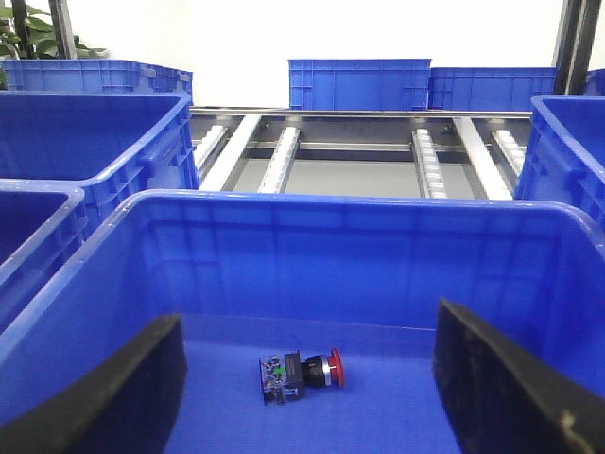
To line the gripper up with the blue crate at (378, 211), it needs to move 3 inches right.
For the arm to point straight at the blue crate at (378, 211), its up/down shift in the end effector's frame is 3 inches down.
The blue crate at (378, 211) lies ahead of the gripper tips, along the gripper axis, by 12 inches.
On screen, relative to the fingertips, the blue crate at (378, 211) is higher.
